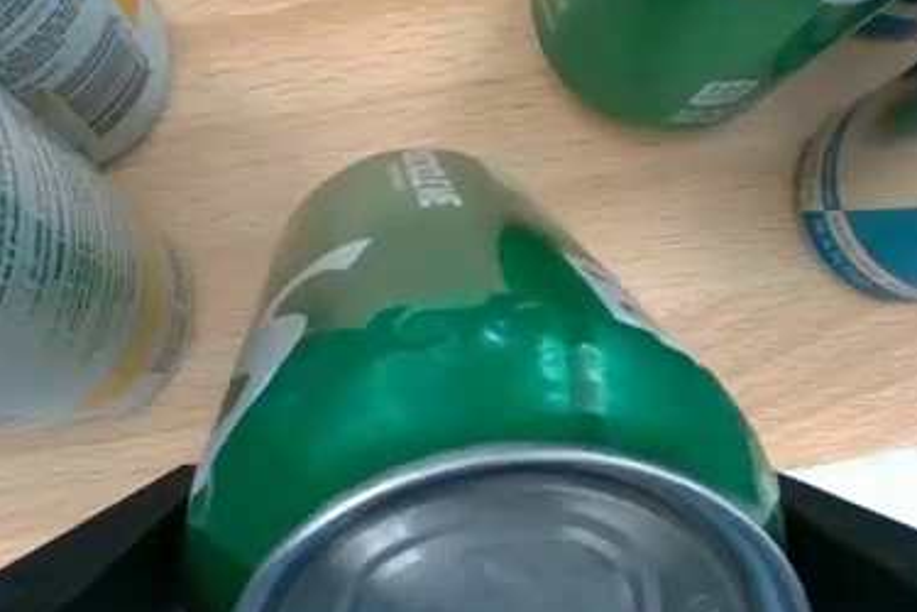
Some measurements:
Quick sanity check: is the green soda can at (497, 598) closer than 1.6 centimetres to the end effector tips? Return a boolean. False
